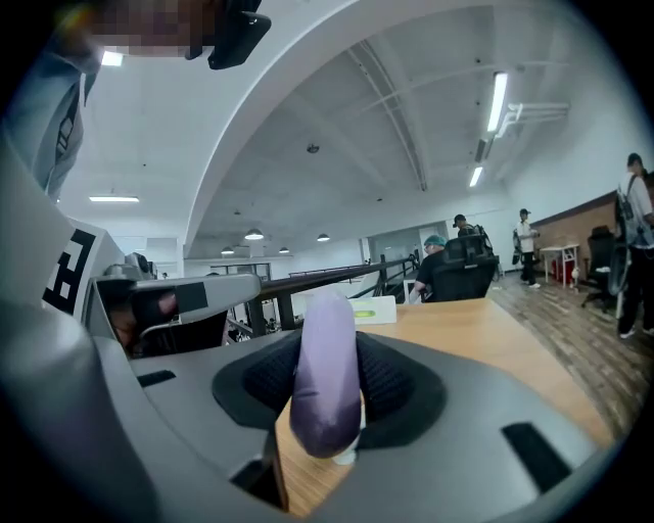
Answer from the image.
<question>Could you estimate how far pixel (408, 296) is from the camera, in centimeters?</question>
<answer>Around 200.2 centimeters.</answer>
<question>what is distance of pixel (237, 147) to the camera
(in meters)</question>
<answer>Around 1.033 meters.</answer>
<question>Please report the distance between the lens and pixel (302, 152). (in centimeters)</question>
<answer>Around 290.8 centimeters.</answer>
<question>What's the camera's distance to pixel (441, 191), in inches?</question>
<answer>Around 171.3 inches.</answer>
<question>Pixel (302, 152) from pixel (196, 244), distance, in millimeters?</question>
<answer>Around 6105 millimeters.</answer>
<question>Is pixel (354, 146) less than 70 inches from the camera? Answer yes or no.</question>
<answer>No.</answer>
